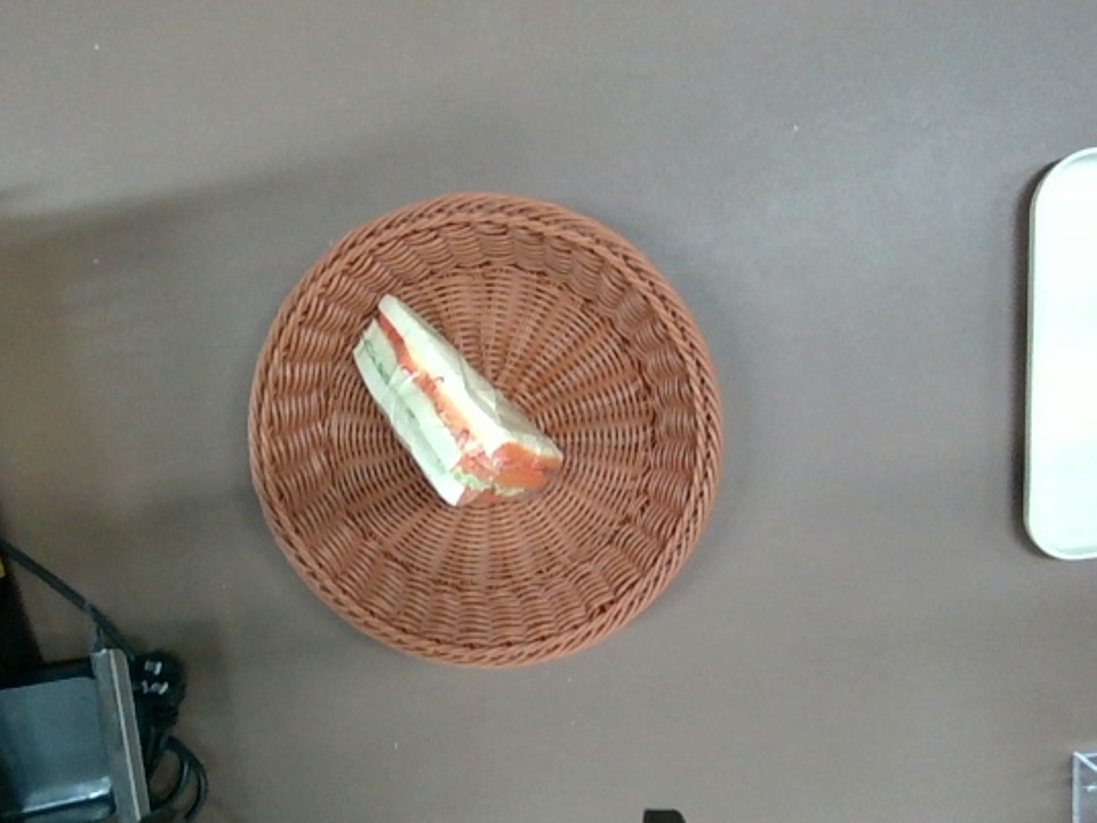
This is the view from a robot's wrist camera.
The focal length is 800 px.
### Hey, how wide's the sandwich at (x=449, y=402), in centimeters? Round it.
I'd say 6 centimeters.

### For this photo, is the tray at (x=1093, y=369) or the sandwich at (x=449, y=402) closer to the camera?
Going with the sandwich.

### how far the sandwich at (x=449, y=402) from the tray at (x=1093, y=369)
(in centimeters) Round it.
The distance is about 43 centimeters.

